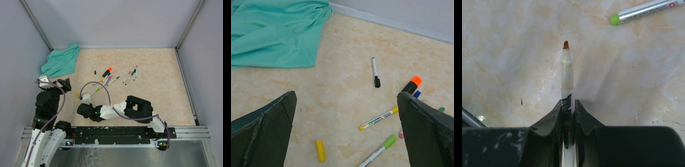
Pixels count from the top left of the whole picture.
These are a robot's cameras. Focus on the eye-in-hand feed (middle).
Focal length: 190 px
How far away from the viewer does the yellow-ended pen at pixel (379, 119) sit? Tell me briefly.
The depth of the yellow-ended pen at pixel (379, 119) is 0.46 m.
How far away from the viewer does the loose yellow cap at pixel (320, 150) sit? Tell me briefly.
The depth of the loose yellow cap at pixel (320, 150) is 0.39 m.
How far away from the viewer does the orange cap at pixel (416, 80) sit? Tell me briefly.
The depth of the orange cap at pixel (416, 80) is 0.55 m.
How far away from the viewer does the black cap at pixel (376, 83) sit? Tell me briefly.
The depth of the black cap at pixel (376, 83) is 0.52 m.
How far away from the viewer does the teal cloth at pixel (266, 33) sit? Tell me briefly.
The depth of the teal cloth at pixel (266, 33) is 0.49 m.
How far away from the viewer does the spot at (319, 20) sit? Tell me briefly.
The depth of the spot at (319, 20) is 0.60 m.
